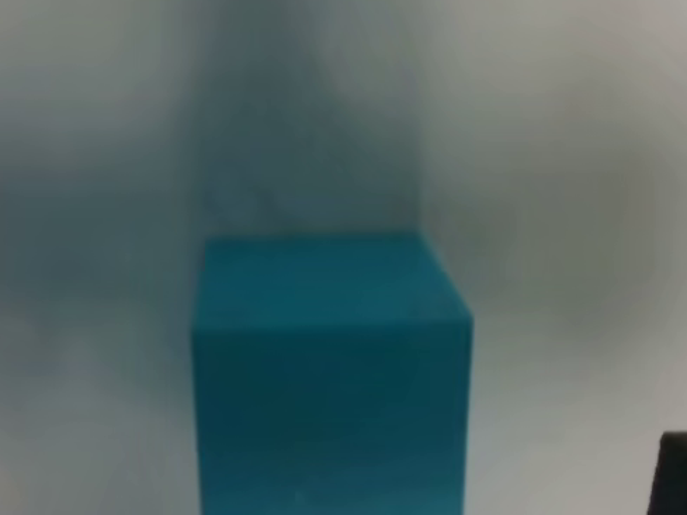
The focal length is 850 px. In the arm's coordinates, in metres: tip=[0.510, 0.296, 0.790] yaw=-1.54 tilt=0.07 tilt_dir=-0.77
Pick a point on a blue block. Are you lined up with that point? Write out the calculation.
Blue block: pixel (333, 341)
Where the gripper would land: (324, 450)
Offset right in the picture ≈ 0.001 m
Offset up in the picture ≈ 0.018 m
Picture right, in the arm's axes = (cos(yaw), sin(yaw)) = (cos(-1.54), sin(-1.54)) = (0.031, -1.000)
Picture up, in the arm's axes = (-sin(yaw), cos(yaw)) = (1.000, 0.031)
Move = offset right × picture right + offset up × picture up = 0.001 × (0.031, -1.000) + 0.018 × (1.000, 0.031) = (0.018, 0.000) m
Goal = tip + move = (0.510, 0.296) + (0.018, 0.000) = (0.528, 0.296) m
Distance to move = √(0.018² + 0.000²) = 0.018 m
Lined up (within 0.02 m)? 0.018 < 0.02, so yes
